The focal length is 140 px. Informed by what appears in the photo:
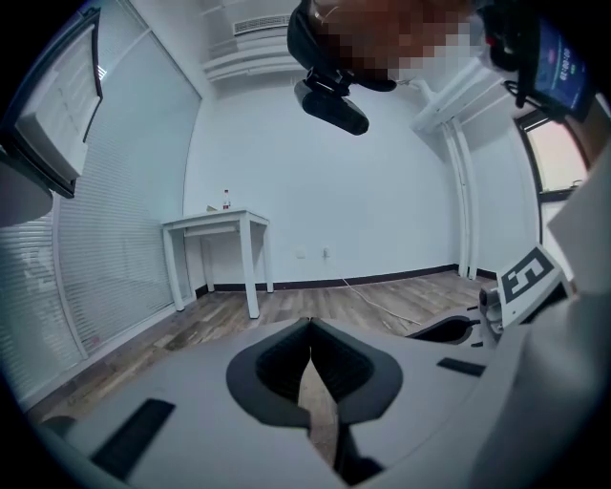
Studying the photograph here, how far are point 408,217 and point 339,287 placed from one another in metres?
1.15

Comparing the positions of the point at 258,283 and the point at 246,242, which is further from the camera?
the point at 258,283

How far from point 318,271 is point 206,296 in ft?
4.04

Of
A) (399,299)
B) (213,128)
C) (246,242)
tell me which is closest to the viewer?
(246,242)

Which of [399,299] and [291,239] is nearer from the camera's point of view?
[399,299]

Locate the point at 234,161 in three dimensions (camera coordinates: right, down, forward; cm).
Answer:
(-80.8, -91.0, 135.1)

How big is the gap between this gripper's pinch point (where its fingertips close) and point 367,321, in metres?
0.91

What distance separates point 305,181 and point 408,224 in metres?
1.27

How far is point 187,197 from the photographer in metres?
1.15

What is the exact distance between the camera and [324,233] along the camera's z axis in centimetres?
146.4

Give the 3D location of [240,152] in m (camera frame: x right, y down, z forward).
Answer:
(-0.751, -1.023, 1.345)

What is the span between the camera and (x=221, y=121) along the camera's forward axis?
1.28 meters

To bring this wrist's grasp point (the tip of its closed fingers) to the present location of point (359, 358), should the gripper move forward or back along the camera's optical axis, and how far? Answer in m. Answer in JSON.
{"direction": "back", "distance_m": 0.050}

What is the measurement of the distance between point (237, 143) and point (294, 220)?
111.4cm

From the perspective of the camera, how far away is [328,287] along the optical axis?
4.910ft

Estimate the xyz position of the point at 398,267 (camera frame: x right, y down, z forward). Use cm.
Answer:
(106.1, 27.2, 151.9)

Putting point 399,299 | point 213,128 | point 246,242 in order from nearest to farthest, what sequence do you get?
point 246,242 < point 399,299 < point 213,128

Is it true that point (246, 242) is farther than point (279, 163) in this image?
No

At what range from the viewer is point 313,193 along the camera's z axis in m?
1.43

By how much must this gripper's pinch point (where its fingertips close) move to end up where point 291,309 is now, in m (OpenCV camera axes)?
(-0.134, 0.448, 0.936)

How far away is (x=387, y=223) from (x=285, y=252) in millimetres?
1152

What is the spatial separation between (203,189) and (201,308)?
1.23 m

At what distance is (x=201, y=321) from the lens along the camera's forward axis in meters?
0.83

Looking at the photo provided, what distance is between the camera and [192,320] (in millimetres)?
824

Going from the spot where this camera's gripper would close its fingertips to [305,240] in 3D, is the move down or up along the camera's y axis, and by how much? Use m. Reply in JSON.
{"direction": "up", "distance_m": 0.100}

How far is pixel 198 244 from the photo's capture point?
4.428 feet

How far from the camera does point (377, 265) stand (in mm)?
1508
